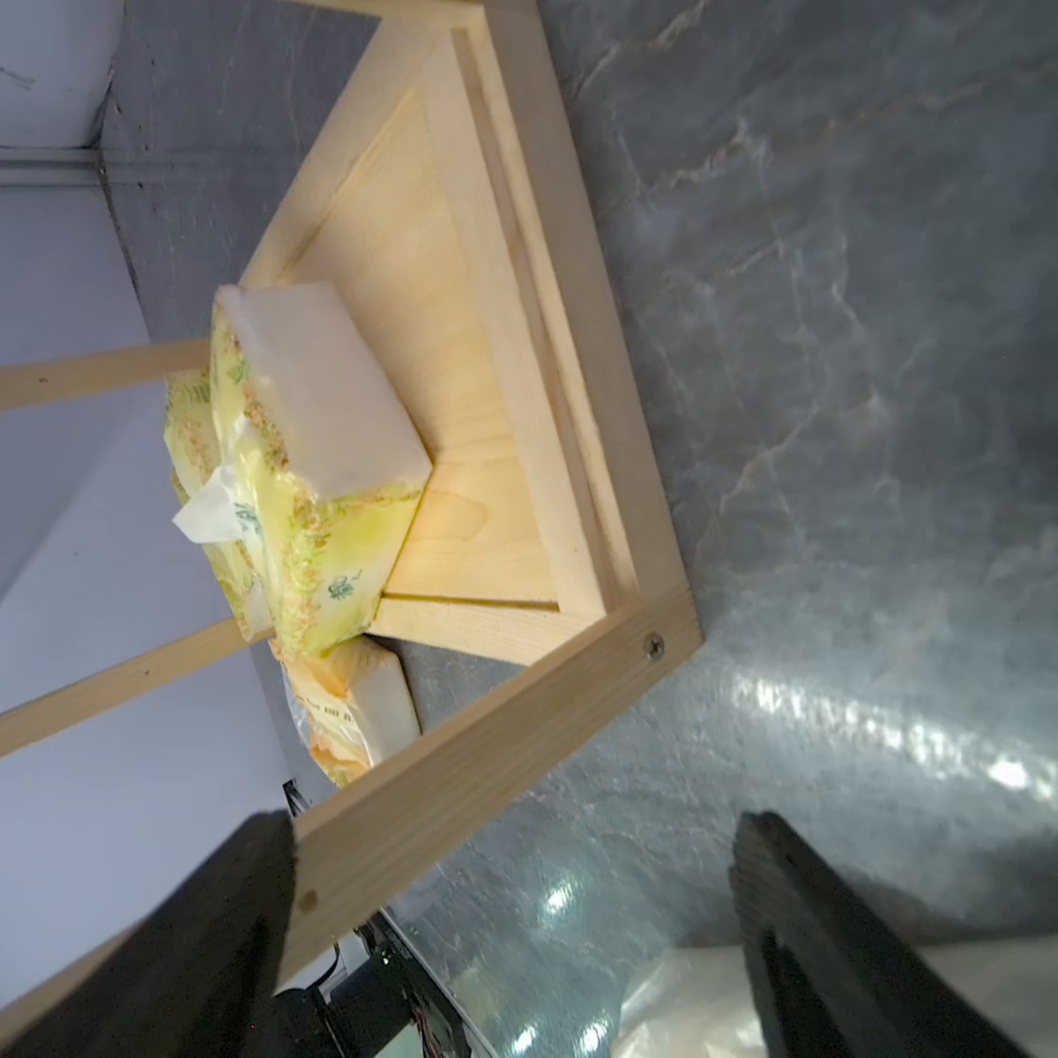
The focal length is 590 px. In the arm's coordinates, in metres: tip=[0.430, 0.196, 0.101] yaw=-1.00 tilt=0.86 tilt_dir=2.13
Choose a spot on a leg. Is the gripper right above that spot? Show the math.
Leg: at (481, 761)
Going straight down, the gripper lands at: (780, 626)
Error right in the picture ≈ -0.026 m
Error up in the picture ≈ -0.012 m
Picture right, in the arm's axes = (cos(yaw), sin(yaw)) = (cos(-1.00), sin(-1.00)) = (0.540, -0.841)
Picture up, in the arm's axes = (-sin(yaw), cos(yaw)) = (0.841, 0.540)
Move = error right × picture right + error up × picture up = -0.026 × (0.540, -0.841) + (-0.012) × (0.841, 0.540) = (-0.024, 0.015) m
Target = tip + move = (0.430, 0.196) + (-0.024, 0.015) = (0.406, 0.211) m
Distance to move = √((-0.024)² + 0.015²) = 0.028 m
Lined up (within 0.02 m)? 0.028 ≥ 0.02, so no
